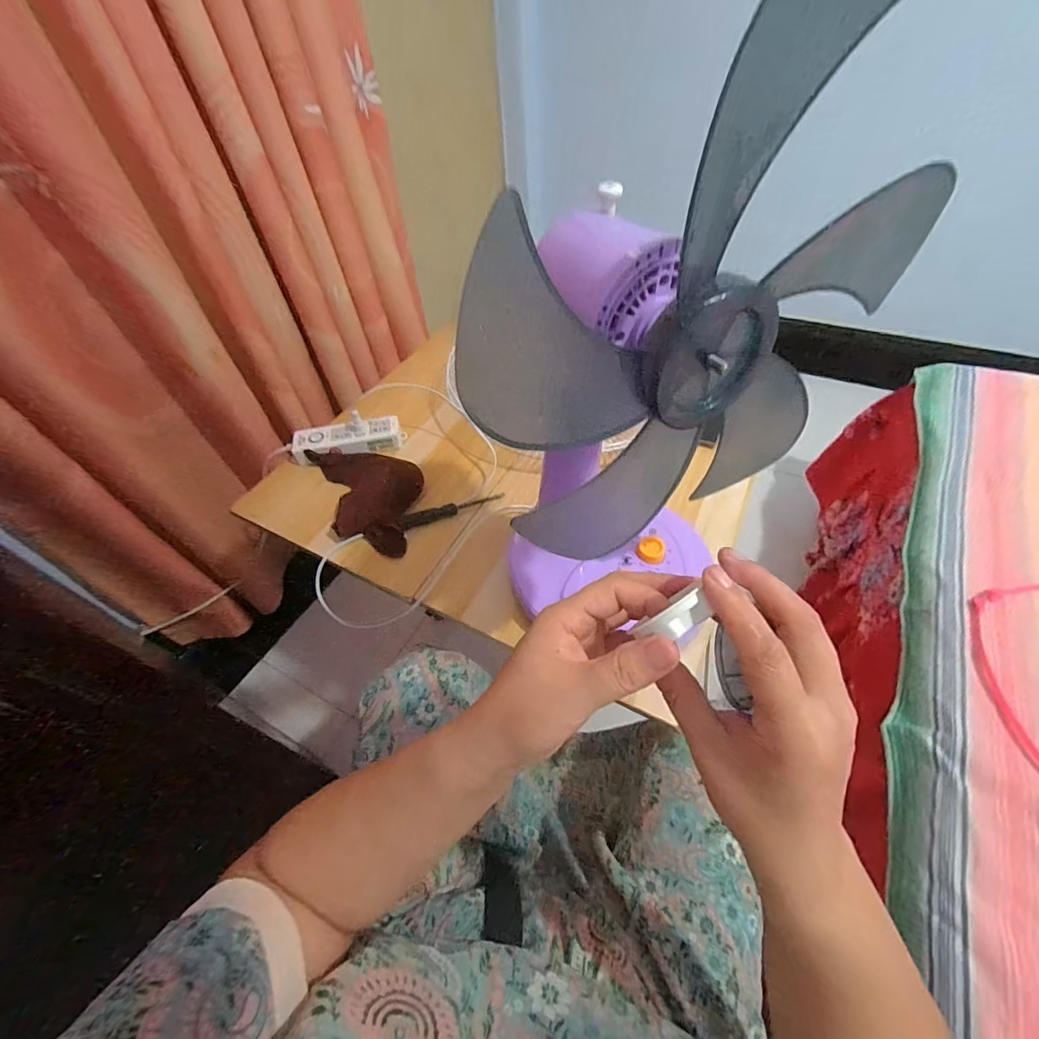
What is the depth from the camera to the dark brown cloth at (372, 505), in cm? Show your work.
Opposite edges: (306, 452), (402, 556)
True size across the view ≈ 21.1 cm
Size in pixels = √((402 - 306)² + (556 - 452)²) = 142 px
Focal length ≈ 450 px
Distance = focal length · true size / size in pixels = 450 · 21.1 / 142 = 66.9 cm
